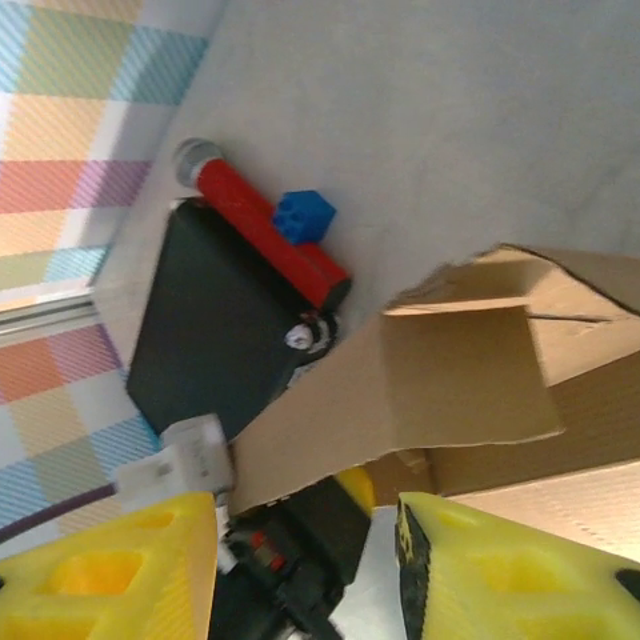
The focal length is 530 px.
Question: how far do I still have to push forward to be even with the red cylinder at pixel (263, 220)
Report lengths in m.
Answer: 0.388m or so.

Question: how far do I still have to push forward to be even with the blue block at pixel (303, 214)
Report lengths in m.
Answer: 0.354m or so.

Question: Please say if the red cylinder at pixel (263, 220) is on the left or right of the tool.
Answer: The red cylinder at pixel (263, 220)? left.

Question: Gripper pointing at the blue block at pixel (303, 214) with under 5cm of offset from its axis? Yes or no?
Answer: Yes.

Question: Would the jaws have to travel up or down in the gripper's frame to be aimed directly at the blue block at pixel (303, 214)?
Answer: To aim directly at the blue block at pixel (303, 214), the end effector must shift, in its own frame, down.

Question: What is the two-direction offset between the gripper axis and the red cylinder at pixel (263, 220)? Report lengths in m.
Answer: Move the gripper 0.033m to the left and 0.052m down.

